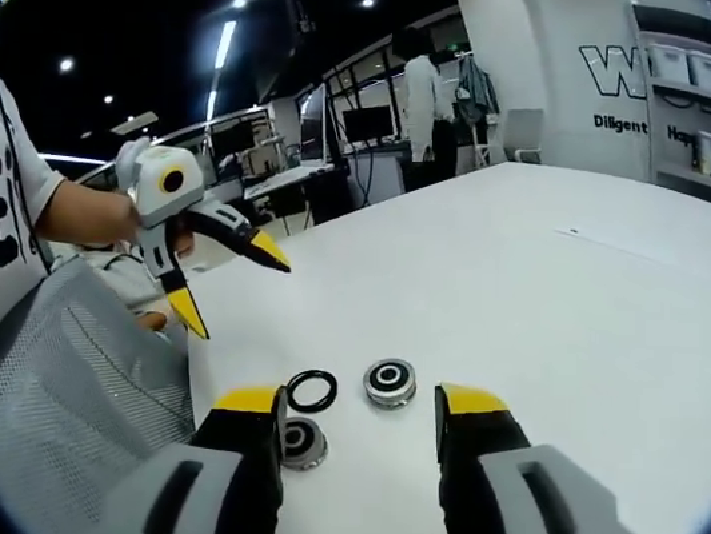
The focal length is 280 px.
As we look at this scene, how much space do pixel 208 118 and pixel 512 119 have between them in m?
4.906

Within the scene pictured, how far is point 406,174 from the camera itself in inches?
80.65

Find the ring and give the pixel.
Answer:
(311, 391)

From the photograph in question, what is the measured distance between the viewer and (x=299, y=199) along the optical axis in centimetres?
344.1

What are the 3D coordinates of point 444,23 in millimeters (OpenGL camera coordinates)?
(1129, 2984, -2379)

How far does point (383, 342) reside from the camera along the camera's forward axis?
27.4 cm

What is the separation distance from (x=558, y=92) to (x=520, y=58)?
42.1 centimetres

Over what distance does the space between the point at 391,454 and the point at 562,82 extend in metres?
2.455

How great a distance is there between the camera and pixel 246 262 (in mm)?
552

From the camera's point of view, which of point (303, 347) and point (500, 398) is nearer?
point (500, 398)

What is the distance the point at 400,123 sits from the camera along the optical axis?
363.3 centimetres

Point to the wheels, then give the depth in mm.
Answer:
(300, 439), 168 mm

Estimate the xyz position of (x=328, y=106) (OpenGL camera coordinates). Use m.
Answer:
(-0.072, 0.441, -0.684)

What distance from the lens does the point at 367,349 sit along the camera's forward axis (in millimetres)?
270

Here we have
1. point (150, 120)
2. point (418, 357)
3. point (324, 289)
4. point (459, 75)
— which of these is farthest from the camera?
point (150, 120)

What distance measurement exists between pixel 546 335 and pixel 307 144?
0.881 m

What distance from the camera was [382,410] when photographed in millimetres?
201

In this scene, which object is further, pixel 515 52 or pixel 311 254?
pixel 515 52

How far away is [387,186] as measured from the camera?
2.178 m
